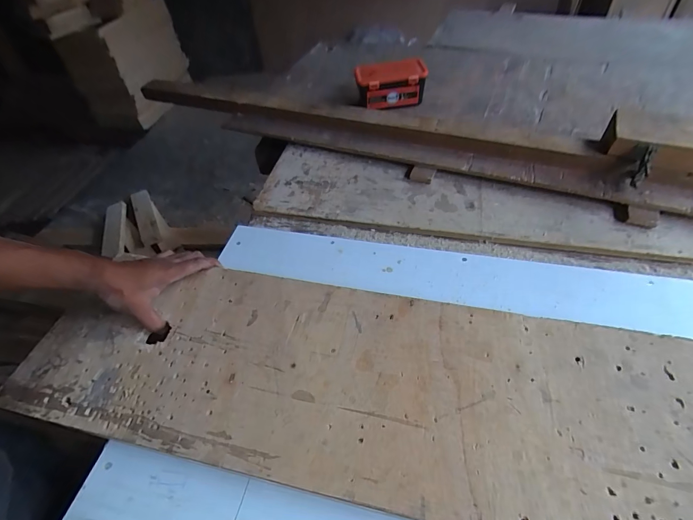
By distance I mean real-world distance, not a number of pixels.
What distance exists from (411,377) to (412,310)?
8.5 cm

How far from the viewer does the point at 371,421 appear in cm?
36.6

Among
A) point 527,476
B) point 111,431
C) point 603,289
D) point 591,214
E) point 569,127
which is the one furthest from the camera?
point 569,127

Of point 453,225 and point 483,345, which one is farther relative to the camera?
point 453,225

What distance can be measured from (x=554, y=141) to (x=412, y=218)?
0.26 m

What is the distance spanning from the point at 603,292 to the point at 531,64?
0.62 m

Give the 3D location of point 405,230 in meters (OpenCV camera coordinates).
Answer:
(0.093, -0.047, 0.572)

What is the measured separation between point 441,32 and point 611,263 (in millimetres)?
778

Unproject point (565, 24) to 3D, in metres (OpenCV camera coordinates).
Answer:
(0.579, -0.623, 0.958)

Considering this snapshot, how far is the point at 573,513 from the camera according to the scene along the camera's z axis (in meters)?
0.31

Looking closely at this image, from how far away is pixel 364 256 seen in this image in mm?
535

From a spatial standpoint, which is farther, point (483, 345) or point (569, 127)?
point (569, 127)

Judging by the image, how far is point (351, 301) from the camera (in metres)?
0.46

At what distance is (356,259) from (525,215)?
27.4cm

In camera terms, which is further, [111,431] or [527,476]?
[111,431]

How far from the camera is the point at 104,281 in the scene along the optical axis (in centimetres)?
42.5

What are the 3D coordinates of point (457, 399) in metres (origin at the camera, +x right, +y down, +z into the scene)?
(0.114, 0.144, 0.374)

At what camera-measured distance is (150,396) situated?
1.308 feet

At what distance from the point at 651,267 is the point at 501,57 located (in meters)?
0.61

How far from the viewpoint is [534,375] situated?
384mm

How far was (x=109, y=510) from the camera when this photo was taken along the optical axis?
0.35 metres

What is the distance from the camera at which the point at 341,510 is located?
33.5cm

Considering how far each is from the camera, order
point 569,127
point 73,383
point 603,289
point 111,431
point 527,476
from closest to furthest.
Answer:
point 527,476 < point 111,431 < point 73,383 < point 603,289 < point 569,127
